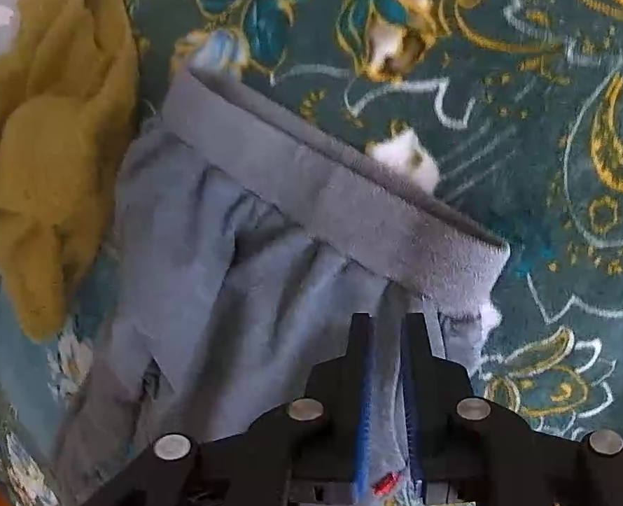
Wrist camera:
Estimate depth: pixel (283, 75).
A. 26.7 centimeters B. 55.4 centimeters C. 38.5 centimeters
A

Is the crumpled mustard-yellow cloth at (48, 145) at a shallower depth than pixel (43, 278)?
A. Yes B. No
A

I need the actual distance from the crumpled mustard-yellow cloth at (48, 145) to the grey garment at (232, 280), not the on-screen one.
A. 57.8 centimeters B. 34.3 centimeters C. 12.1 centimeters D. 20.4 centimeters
D

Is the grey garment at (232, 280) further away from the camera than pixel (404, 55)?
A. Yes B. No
A

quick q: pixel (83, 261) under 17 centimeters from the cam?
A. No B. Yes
A

